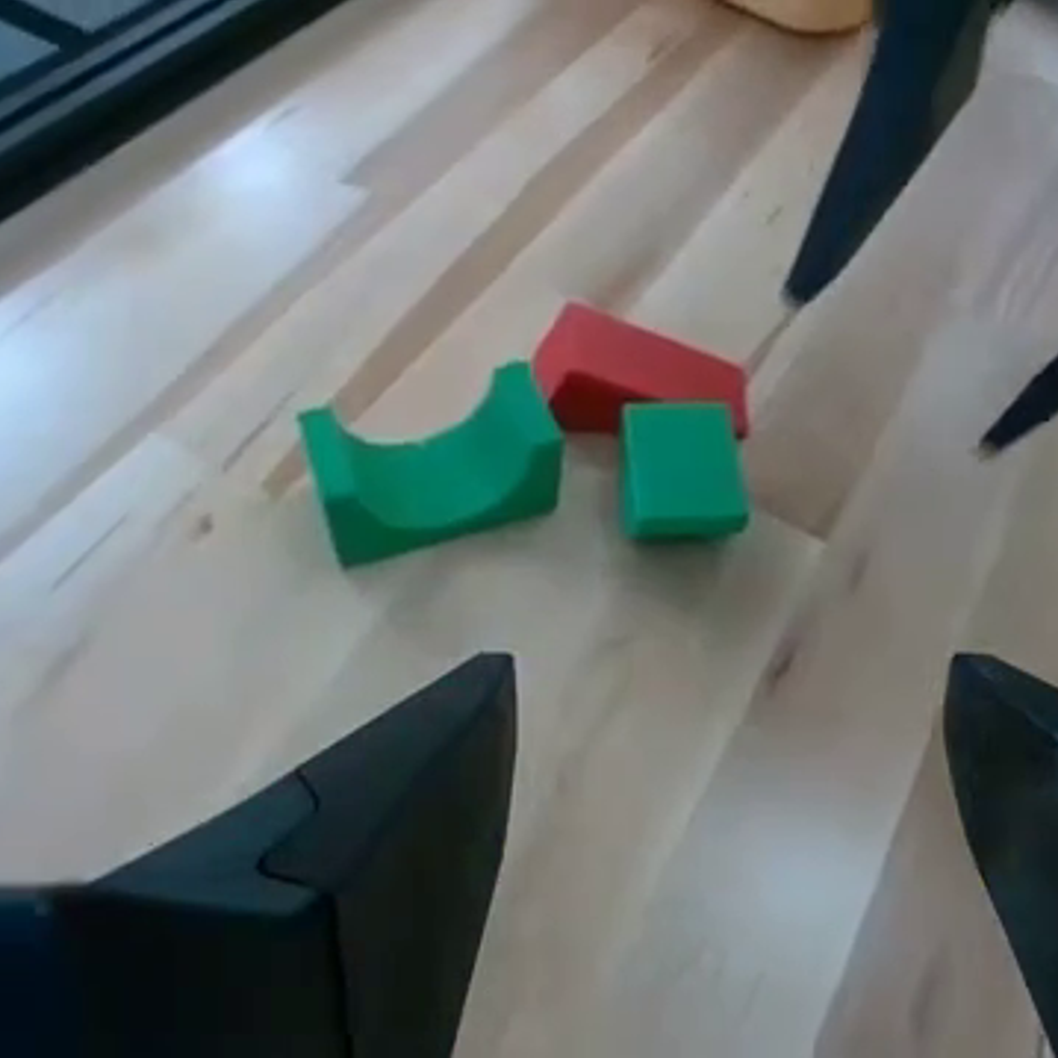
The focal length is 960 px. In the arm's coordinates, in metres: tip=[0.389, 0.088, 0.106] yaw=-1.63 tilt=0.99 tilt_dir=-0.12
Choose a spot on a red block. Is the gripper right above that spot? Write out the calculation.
Red block: at (605, 363)
Going straight down, the gripper lands at: (650, 949)
Gap right in the image ≈ -0.017 m
Gap up in the image ≈ 0.149 m
Image right, in the arm's axes = (cos(yaw), sin(yaw)) = (cos(-1.63), sin(-1.63)) = (-0.059, -0.998)
Image up, in the arm's axes = (-sin(yaw), cos(yaw)) = (0.998, -0.059)
Move = gap right × image right + gap up × image up = -0.017 × (-0.059, -0.998) + 0.149 × (0.998, -0.059) = (0.150, 0.008) m
New position = tip + move = (0.389, 0.088) + (0.150, 0.008) = (0.539, 0.096) m
Length of the move = √(0.150² + 0.008²) = 0.150 m
Lined up (within 0.02 m)? 0.150 ≥ 0.02, so no
